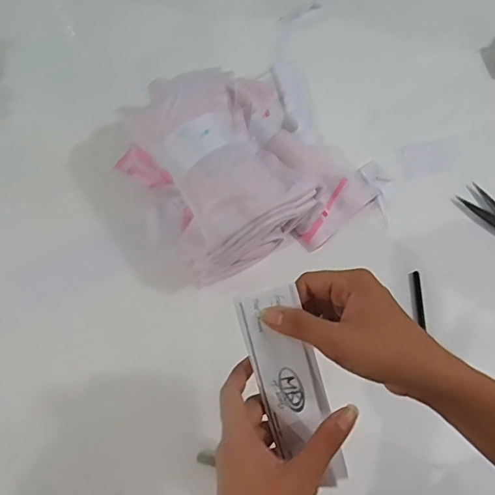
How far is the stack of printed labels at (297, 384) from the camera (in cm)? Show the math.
Edge pixels: (266, 290), (322, 486)
Physical span ~ 16.3 cm
Span in the image = sqrt((322 - 266)**2 + (486 - 290)**2) = 204 px
Focal length ~ 480 px
Distance from the camera = focal length * physical span / span in the image = 480 * 16.3 / 204 = 38.4 cm
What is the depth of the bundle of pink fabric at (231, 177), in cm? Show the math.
Edge pixels: (161, 79), (312, 251)
Physical span ~ 30.4 cm
Span in the image = sqrt((312 - 161)**2 + (251 - 79)**2) = 229 px
Distance from the camera = focal length * physical span / span in the image = 480 * 30.4 / 229 = 63.7 cm
